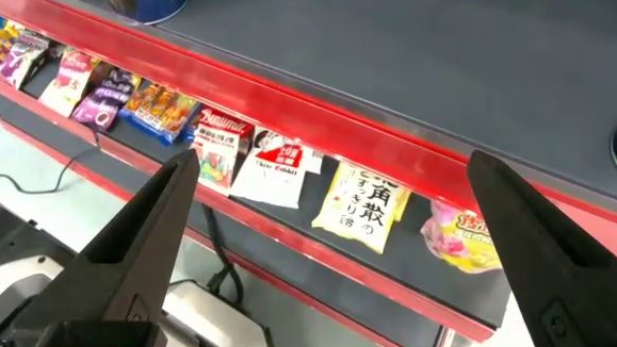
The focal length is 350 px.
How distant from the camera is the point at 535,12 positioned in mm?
271

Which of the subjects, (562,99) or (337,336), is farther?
(337,336)

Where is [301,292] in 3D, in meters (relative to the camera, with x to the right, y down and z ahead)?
(-0.025, 0.339, 0.990)

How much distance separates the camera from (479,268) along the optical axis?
1.882ft

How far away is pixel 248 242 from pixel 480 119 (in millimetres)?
915

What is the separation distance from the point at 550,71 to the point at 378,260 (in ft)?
1.398

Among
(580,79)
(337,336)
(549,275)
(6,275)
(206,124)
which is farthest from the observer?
(337,336)

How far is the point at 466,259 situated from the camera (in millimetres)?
554

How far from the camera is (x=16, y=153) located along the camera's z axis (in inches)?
56.04

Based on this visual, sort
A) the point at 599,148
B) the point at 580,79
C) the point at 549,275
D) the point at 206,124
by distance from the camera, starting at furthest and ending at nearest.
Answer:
the point at 206,124 → the point at 580,79 → the point at 599,148 → the point at 549,275

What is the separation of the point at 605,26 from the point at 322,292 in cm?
86.6

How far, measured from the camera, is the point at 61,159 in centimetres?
130.0

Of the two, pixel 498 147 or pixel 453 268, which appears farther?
pixel 453 268

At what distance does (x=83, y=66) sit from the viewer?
2.704ft

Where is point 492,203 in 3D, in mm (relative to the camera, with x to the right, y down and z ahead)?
(58, 10, 112)

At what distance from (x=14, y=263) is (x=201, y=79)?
30.3 centimetres

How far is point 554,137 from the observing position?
215 mm

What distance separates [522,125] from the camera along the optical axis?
220 millimetres

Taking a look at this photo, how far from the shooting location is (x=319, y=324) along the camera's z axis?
1013mm

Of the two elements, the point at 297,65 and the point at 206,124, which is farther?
the point at 206,124

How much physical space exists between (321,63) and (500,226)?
0.595ft

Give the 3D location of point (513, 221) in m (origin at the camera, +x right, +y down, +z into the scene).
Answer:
(0.058, 0.014, 0.100)

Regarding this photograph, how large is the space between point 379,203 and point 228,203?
28.9 cm
